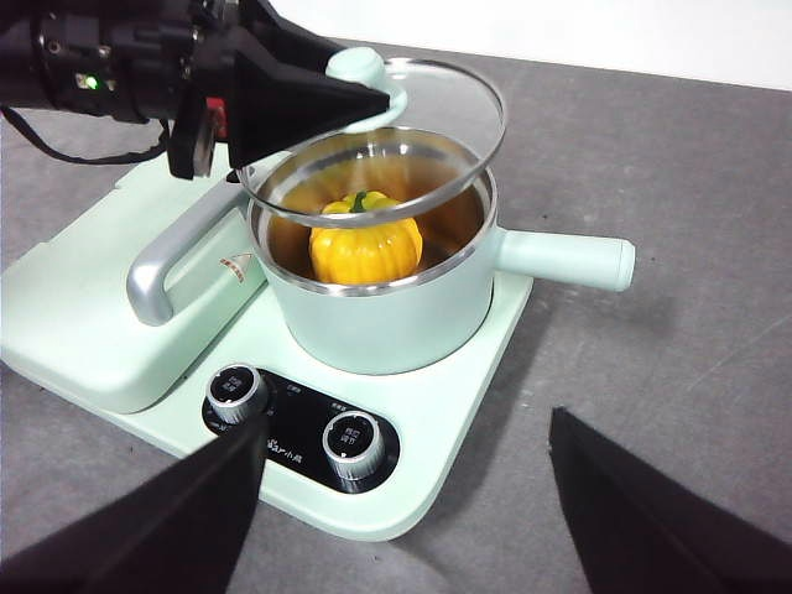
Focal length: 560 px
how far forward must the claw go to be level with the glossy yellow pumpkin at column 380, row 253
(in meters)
It's 0.258 m.
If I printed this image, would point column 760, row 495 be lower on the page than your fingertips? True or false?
True.
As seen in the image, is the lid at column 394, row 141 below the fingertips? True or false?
False.
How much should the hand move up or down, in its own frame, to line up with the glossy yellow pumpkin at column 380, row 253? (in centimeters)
The gripper should go 3.8 cm down.
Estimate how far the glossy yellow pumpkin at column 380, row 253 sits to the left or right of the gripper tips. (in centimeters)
Approximately 1.8 cm left.
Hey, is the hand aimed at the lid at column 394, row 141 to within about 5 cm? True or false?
True.
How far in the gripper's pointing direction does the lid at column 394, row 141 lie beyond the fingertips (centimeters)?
Approx. 30.4 cm.
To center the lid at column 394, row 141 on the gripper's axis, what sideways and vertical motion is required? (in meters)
Move 0.009 m left and 0.031 m up.
